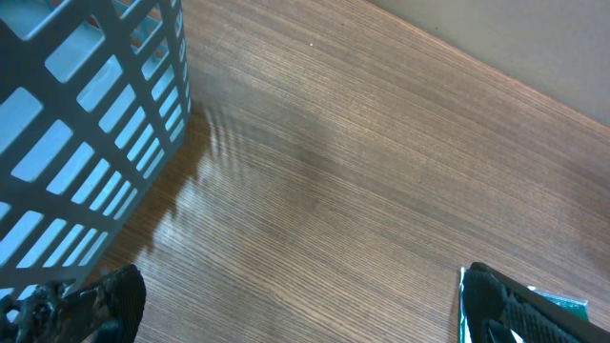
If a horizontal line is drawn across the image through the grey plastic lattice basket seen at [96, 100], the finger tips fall below it.
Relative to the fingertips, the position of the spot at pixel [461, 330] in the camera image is lower.
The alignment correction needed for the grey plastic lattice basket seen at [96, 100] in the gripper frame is 10 centimetres to the left and 4 centimetres up.
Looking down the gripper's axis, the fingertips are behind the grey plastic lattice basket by 7 centimetres.
